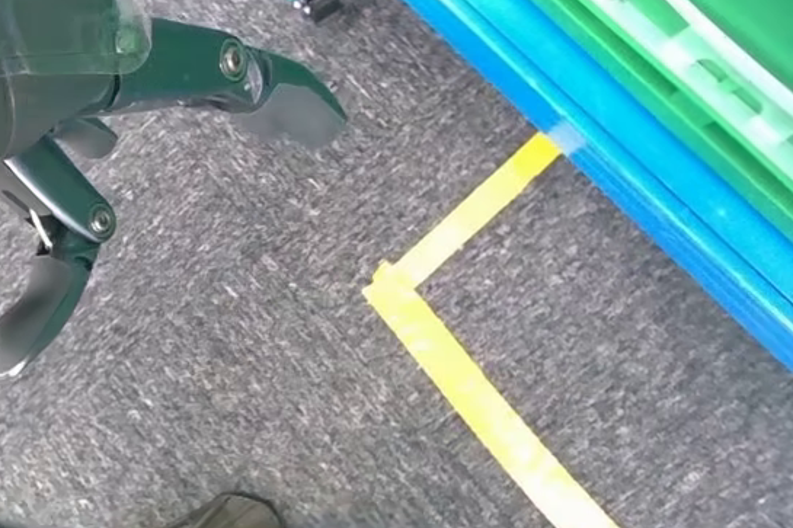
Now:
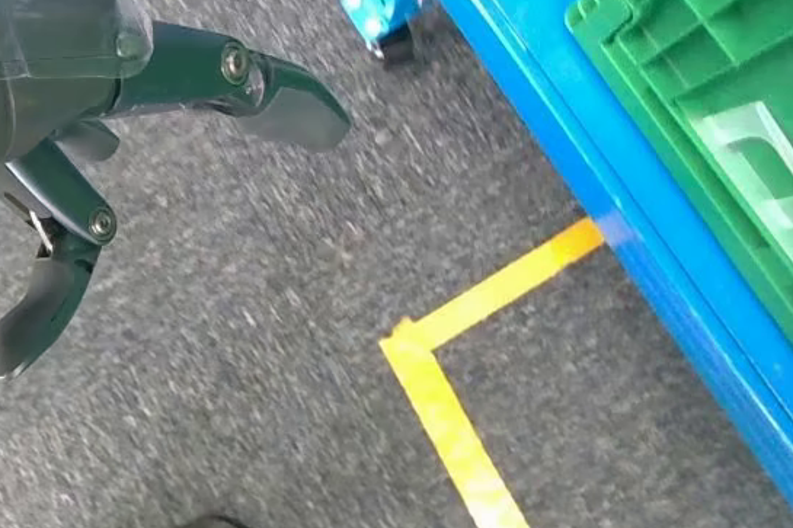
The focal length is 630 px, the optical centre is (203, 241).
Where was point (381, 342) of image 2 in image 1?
[364, 290]
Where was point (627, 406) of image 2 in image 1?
[621, 308]
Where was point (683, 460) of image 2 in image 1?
[688, 351]
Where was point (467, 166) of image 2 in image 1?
[416, 102]
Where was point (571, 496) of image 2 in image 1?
[582, 409]
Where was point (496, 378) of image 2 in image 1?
[484, 305]
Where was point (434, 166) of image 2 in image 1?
[383, 108]
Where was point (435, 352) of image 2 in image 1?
[419, 290]
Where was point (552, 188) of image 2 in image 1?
[502, 107]
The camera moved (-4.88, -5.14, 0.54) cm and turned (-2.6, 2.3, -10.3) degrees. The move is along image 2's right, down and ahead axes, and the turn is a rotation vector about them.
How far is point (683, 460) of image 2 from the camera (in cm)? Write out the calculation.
In image 1: (688, 351)
Lens distortion: small
Corrected for the turn = (688, 351) rotated by (2.6, -2.3, 10.3) degrees = (621, 398)
Shift in x = 621 - 683 = -62 px
Pixels from centre = 621 - 203 = 418 px
Depth = (focal length * move right - pixels from centre * move ahead) / shift = (630 * (-4.88) - 418 * 0.54) / (-62) = (-3074.4 - 225.72) / (-62) = -3300.12 / (-62) = 53.2 cm
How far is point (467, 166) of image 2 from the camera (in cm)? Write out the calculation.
In image 1: (416, 102)
Lens distortion: small
Corrected for the turn = (416, 102) rotated by (2.6, -2.3, 10.3) degrees = (414, 112)
Shift in y = 112 - 166 = -54 px
Pixels from centre = 112 - 241 = -129 px
Depth = (focal length * move down - pixels from centre * move ahead) / shift = (630 * (-5.14) - (-129) * 0.54) / (-54) = (-3238.2 - (-69.66)) / (-54) = -3168.54 / (-54) = 58.7 cm
